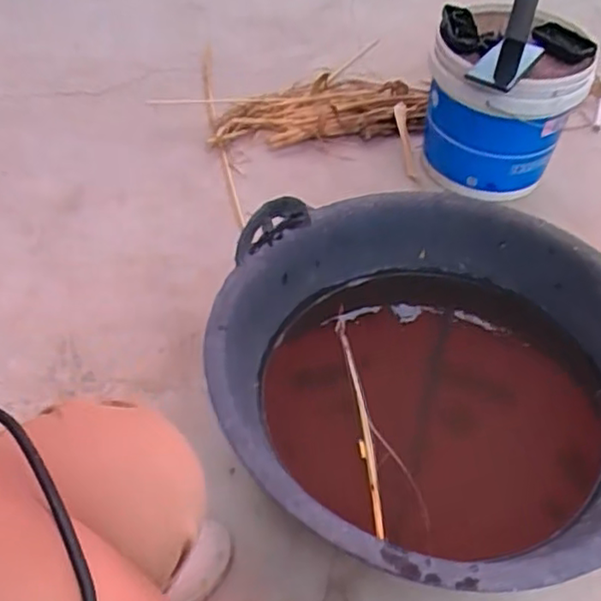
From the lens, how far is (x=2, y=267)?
104.8cm

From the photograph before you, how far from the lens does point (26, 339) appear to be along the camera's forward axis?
89.2 cm

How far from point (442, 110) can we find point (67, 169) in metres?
0.66

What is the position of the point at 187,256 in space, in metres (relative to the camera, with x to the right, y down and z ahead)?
(-0.187, -0.073, 1.122)

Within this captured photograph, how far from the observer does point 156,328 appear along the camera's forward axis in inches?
38.28

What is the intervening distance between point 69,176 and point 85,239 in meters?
0.20

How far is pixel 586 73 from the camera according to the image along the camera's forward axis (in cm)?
102.6

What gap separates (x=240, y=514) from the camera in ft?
2.51

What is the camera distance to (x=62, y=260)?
106.9 cm

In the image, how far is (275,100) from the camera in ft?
4.18

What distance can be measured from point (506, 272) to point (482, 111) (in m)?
0.29

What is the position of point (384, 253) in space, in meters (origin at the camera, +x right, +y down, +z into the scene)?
(0.117, -0.065, 0.927)

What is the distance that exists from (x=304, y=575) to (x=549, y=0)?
4.378 ft

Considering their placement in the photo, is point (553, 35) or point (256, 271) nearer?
point (256, 271)

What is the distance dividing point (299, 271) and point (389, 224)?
14.8 cm

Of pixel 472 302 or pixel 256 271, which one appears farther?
pixel 472 302

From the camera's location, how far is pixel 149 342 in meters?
0.96

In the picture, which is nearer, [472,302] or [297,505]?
[297,505]

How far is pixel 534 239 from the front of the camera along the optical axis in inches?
35.11

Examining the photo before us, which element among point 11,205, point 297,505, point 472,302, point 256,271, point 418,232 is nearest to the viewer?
point 297,505

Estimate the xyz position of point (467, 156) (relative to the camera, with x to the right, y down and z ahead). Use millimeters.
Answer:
(284, -245, 1135)

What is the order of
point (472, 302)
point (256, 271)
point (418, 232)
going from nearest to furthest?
point (256, 271) → point (418, 232) → point (472, 302)

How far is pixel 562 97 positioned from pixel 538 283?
322 mm
